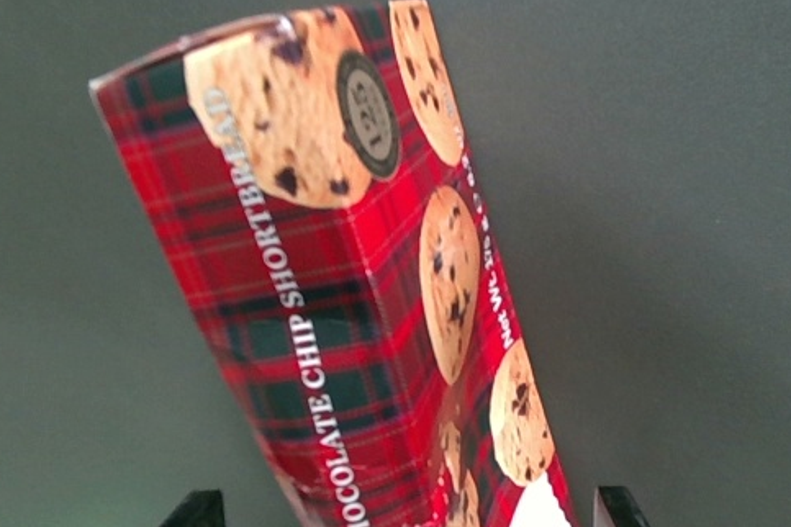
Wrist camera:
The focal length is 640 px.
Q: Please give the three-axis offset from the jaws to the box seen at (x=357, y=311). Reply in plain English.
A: 0.005 meters to the left, 0.056 meters up and 0.044 meters back, gripper frame.
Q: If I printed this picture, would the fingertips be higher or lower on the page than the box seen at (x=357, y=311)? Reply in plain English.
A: In the picture, the fingertips appear lower than the box seen at (x=357, y=311).
